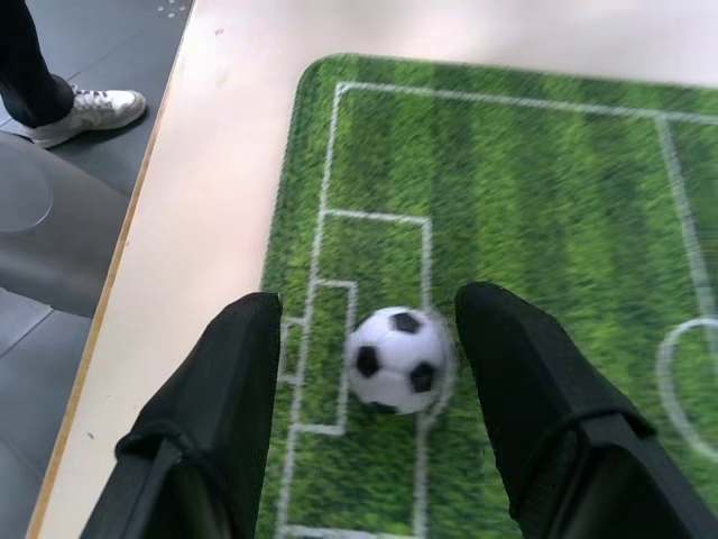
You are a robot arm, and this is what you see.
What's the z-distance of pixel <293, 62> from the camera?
15.9 centimetres
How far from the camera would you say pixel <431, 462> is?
10.5 centimetres
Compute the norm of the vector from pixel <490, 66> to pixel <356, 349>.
11.3 centimetres
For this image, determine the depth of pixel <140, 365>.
11.9 centimetres
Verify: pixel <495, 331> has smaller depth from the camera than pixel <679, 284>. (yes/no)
yes
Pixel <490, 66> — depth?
15.4 centimetres
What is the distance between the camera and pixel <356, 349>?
10.4 centimetres
